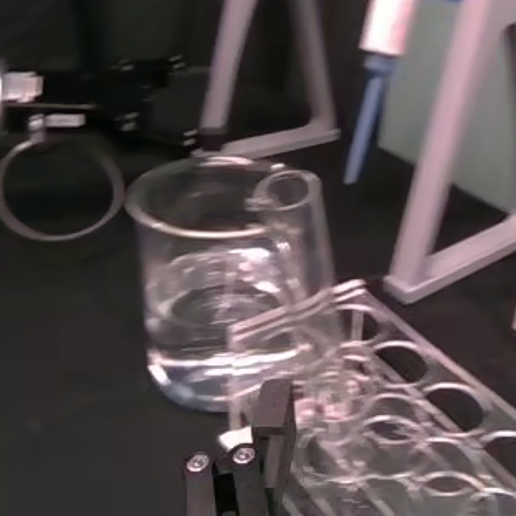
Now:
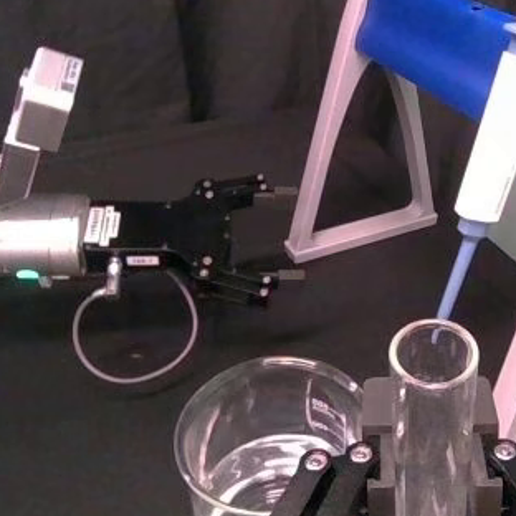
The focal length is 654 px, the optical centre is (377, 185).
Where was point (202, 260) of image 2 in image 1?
[126, 115]
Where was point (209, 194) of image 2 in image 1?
[127, 67]
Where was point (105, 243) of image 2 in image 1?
[27, 100]
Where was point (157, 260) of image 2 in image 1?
[81, 120]
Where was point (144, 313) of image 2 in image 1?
[57, 207]
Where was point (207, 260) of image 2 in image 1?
[132, 115]
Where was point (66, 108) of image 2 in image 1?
out of view
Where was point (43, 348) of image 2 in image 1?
out of view
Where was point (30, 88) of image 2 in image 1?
out of view
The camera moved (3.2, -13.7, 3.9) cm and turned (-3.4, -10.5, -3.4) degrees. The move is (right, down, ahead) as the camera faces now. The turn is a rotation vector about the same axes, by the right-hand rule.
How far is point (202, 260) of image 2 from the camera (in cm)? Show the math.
Same point in image 1: (126, 115)
Lens distortion: small
Corrected for the turn = (126, 115) rotated by (3.4, 10.5, 3.4) degrees = (260, 69)
Disparity in y = 69 - 260 = -191 px
Pixels from centre = 69 - 185 = -116 px
Depth = (focal length * move down - pixels from centre * move ahead) / disparity = (654 * (-13.7) - (-116) * 3.9) / (-191) = (-8959.8 - (-452.4)) / (-191) = -8507.4 / (-191) = 44.5 cm
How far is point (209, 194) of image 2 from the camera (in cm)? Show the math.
Same point in image 1: (127, 67)
Lens distortion: small
Corrected for the turn = (127, 67) rotated by (3.4, 10.5, 3.4) degrees = (263, 23)
Disparity in y = 23 - 194 = -171 px
Pixels from centre = 23 - 185 = -162 px
Depth = (focal length * move down - pixels from centre * move ahead) / disparity = (654 * (-13.7) - (-162) * 3.9) / (-171) = (-8959.8 - (-631.8)) / (-171) = -8328 / (-171) = 48.7 cm
